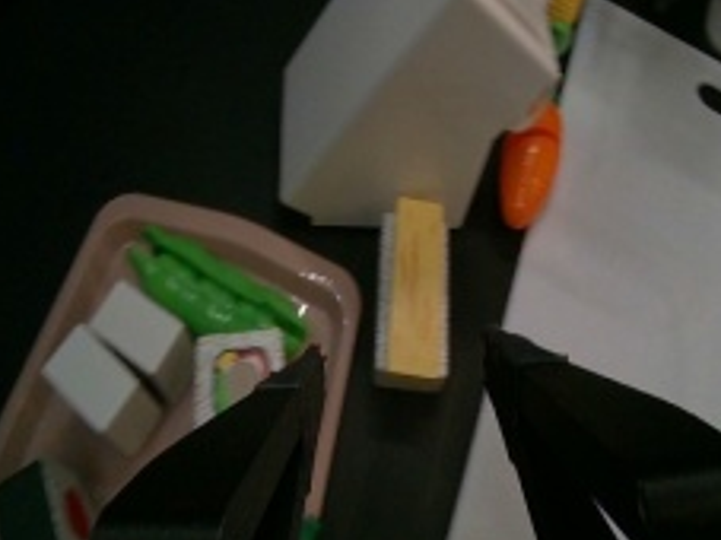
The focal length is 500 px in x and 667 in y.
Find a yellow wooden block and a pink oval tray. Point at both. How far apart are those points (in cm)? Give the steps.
Yellow wooden block: pixel (414, 290), depth ≈ 26.4 cm
Pink oval tray: pixel (65, 284), depth ≈ 25.4 cm
Offset across the image ≈ 18.0 cm
Depth offset = 26.4 − 25.4 = 1.0 cm
Straight-line distance = √(offset across the image² + depth offset²) = √(18.0² + 1.0²) = 18.0 cm
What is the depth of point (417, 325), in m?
0.258
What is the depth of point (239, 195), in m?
0.304
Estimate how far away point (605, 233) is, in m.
0.335
